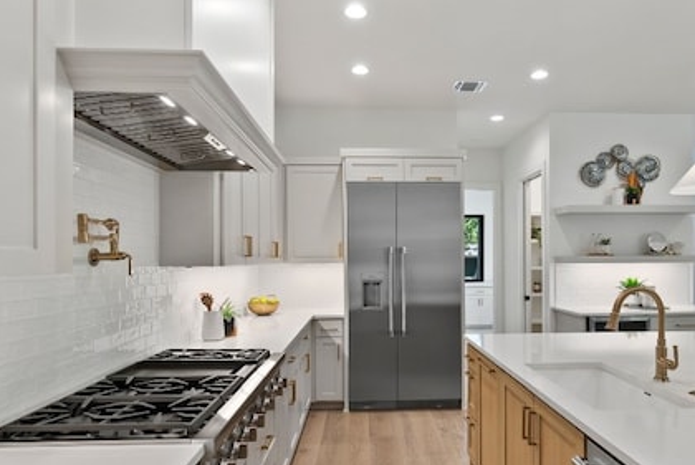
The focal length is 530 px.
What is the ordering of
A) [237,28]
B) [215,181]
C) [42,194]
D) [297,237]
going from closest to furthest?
[42,194]
[237,28]
[215,181]
[297,237]

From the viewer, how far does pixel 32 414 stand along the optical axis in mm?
1609

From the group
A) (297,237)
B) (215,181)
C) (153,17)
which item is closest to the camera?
(153,17)

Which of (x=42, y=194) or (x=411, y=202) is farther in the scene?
(x=411, y=202)

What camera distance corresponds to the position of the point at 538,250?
243 inches

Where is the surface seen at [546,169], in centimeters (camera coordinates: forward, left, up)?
(549, -210, 65)

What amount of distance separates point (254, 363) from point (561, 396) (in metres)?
1.35

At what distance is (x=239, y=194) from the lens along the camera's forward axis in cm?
339

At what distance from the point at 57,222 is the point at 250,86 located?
1.22m

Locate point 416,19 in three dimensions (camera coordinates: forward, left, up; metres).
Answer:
(3.49, -0.45, 1.36)

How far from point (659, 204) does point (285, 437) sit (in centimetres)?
455

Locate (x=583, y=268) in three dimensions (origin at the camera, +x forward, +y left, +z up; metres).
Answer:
(5.46, -2.51, -0.39)

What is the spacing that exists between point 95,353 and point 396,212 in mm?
3067

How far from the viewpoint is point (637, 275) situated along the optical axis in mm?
5448

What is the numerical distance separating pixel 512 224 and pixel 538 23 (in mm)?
3420

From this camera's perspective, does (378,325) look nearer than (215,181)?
No

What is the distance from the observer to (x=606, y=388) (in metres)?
2.19

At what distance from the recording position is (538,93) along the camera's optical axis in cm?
490

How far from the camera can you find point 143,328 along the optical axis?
99.8 inches

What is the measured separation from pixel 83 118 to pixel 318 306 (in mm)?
3662

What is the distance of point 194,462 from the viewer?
1.32 metres

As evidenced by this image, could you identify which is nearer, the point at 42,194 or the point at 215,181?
the point at 42,194

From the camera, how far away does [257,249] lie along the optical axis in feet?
13.1
